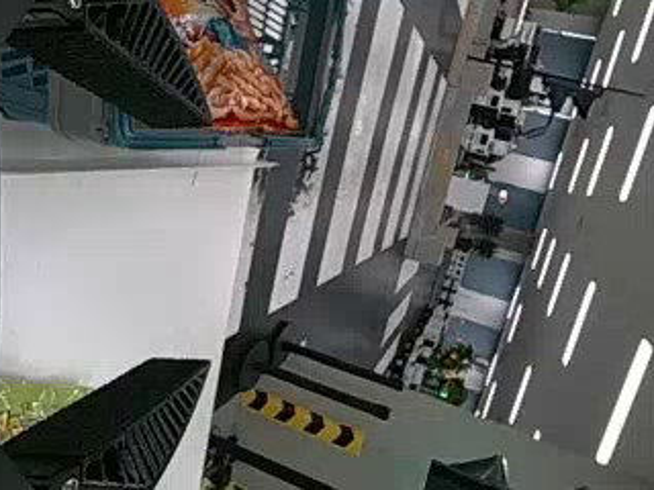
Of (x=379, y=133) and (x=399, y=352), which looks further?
(x=399, y=352)

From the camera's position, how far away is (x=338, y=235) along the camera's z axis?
11.760 ft

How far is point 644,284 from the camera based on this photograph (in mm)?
4007

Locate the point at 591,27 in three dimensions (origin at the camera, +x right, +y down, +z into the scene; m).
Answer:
(7.733, -6.390, 12.152)

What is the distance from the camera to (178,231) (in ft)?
1.944

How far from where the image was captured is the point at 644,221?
4.492 meters

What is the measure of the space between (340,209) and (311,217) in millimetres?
509

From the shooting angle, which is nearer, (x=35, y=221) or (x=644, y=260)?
(x=35, y=221)

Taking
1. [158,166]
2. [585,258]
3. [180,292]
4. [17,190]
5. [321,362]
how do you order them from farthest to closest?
[585,258]
[321,362]
[180,292]
[158,166]
[17,190]

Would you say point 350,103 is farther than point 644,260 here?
No

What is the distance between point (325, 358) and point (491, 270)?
12784mm

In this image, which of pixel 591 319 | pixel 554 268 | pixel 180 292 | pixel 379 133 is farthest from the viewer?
pixel 554 268

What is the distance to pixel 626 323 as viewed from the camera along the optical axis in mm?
4187

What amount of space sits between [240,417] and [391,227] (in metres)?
3.116

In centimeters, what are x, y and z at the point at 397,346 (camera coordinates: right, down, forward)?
(150.5, 214.4, 929.9)

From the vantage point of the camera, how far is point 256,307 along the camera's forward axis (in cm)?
263.0

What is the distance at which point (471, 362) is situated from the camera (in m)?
10.655

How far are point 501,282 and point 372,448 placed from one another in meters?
13.126

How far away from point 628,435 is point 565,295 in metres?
4.231

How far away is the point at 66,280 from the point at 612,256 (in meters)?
6.168

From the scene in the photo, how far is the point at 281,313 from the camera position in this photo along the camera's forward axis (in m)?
2.978

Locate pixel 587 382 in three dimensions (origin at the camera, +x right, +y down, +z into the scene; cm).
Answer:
(299.1, 159.1, 480.6)

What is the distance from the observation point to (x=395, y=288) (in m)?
6.972
